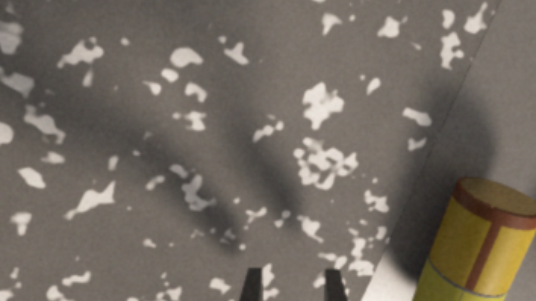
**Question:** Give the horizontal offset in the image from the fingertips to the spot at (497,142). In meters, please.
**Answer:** right: 0.068 m

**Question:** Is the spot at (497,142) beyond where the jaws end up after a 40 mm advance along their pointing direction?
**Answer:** no

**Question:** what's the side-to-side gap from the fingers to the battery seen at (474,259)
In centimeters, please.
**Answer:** right: 5.5 cm

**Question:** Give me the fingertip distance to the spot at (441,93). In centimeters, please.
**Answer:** about 7.6 cm

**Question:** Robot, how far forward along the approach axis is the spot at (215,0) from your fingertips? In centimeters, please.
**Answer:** about 0.7 cm

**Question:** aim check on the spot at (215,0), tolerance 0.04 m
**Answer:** no

